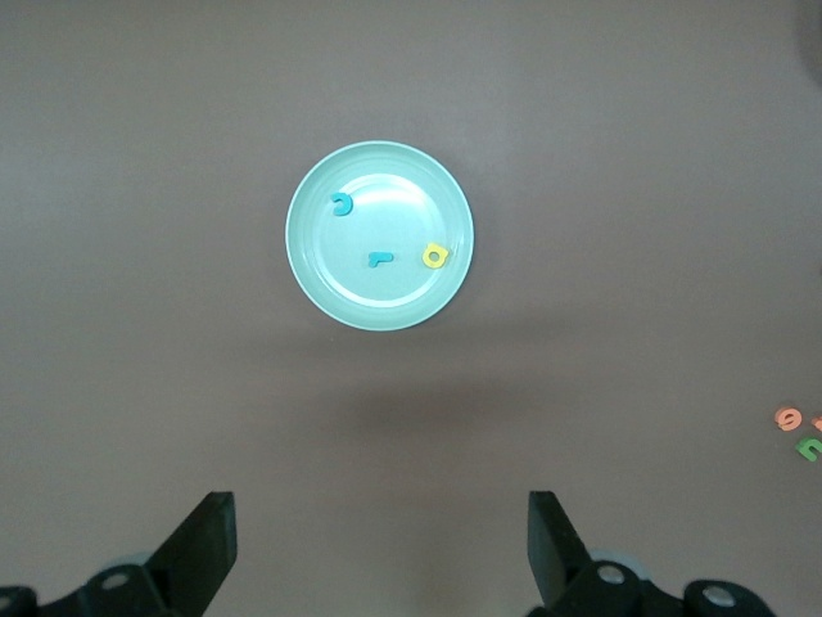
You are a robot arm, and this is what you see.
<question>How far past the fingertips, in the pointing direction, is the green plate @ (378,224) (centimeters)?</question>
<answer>38.9cm</answer>
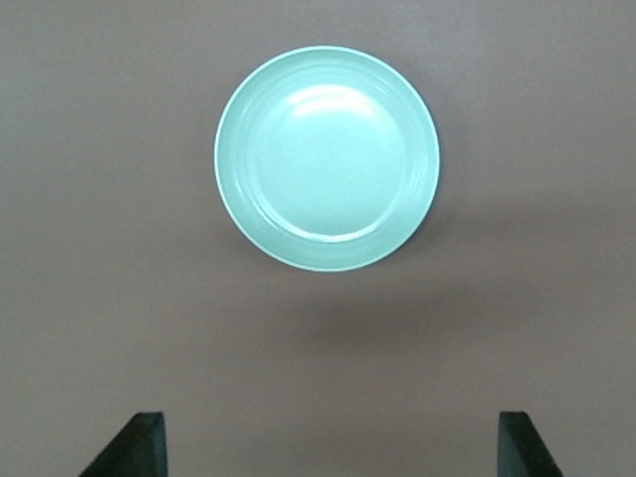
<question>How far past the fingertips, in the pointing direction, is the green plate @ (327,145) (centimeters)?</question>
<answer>35.8cm</answer>
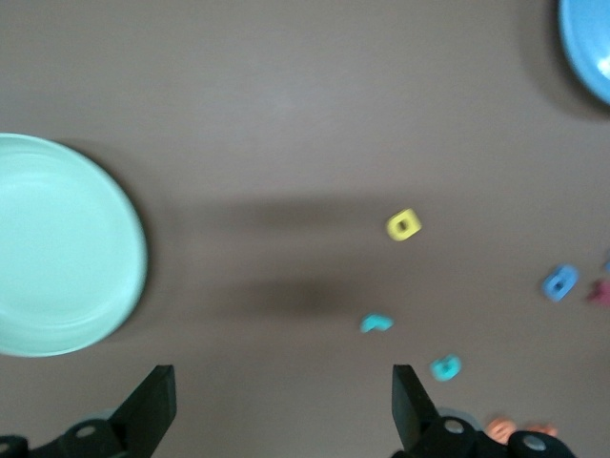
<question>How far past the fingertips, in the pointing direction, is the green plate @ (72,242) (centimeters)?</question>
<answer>17.8cm</answer>
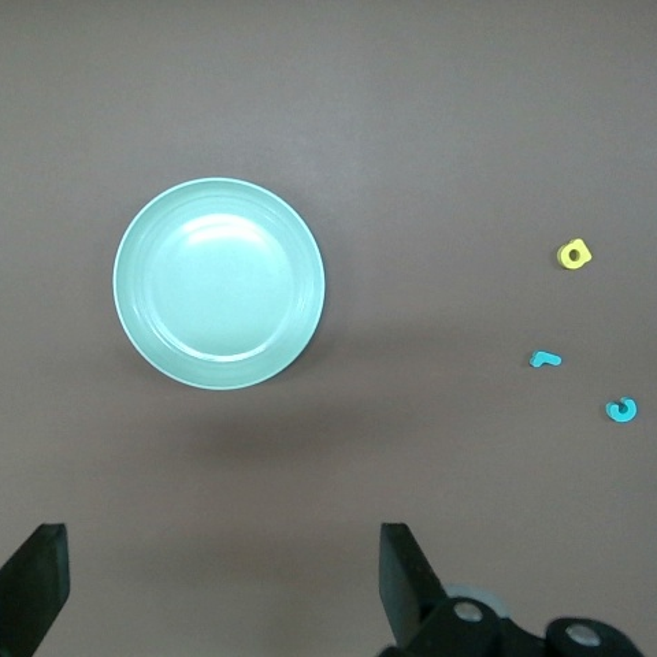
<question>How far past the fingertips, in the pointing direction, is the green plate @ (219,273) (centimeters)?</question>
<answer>35.7cm</answer>
